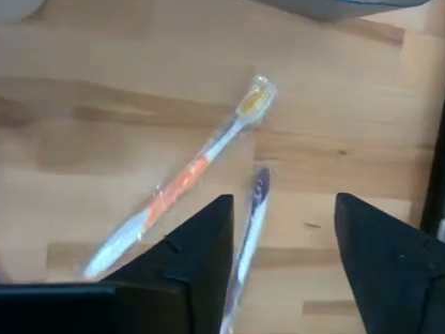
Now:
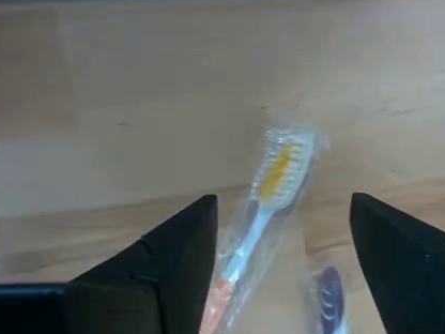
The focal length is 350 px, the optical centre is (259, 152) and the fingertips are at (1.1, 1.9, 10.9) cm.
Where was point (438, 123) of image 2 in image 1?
[341, 107]
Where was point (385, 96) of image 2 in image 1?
[317, 83]
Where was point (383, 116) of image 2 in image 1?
[314, 93]
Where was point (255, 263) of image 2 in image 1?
[225, 153]
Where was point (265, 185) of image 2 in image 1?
[244, 108]
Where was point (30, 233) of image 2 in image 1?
[97, 98]
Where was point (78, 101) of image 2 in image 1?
[153, 26]
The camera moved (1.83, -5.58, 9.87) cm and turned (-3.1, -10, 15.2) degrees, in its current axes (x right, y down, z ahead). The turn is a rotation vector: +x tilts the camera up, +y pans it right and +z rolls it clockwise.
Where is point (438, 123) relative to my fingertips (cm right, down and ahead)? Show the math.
In image 1: (341, 107)
Lens distortion: small
Corrected for the turn = (341, 107) rotated by (3.1, 10, -15.2) degrees = (391, 55)
Shift in y = 55 - 123 = -68 px
Pixels from centre = 55 - 152 = -97 px
Depth = (focal length × move down - pixels from centre × move ahead) / shift = (350 × (-5.58) - (-97) × 9.87) / (-68) = (-1953 - (-957.39)) / (-68) = -995.61 / (-68) = 14.6 cm
Right of the camera = (x - centre x) × depth / focal length = (438 - 259) × 14.6 / 350 = 7.5 cm
Down from the camera = (y - centre y) × depth / focal length = (123 - 152) × 14.6 / 350 = -1.2 cm
Offset = (right, down, depth) - fingertips = (7.5, -1.2, 14.6) - (1.1, 1.9, 10.9) = (6.4, -3.1, 3.7) cm
Would closing now pinch that exact spot? no
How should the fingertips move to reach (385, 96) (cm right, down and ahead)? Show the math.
In image 1: (317, 83)
Lens distortion: small
Corrected for the turn = (317, 83) rotated by (3.1, 10, -15.2) degrees = (359, 38)
Shift in y = 38 - 96 = -58 px
Pixels from centre = 38 - 152 = -114 px
Depth = (focal length × move down - pixels from centre × move ahead) / shift = (350 × (-5.58) - (-114) × 9.87) / (-58) = (-1953 - (-1125.18)) / (-58) = -827.82 / (-58) = 14.3 cm
Right of the camera = (x - centre x) × depth / focal length = (385 - 259) × 14.3 / 350 = 5.1 cm
Down from the camera = (y - centre y) × depth / focal length = (96 - 152) × 14.3 / 350 = -2.3 cm
Offset = (right, down, depth) - fingertips = (5.1, -2.3, 14.3) - (1.1, 1.9, 10.9) = (4.0, -4.2, 3.4) cm
Would closing now pinch that exact spot? no
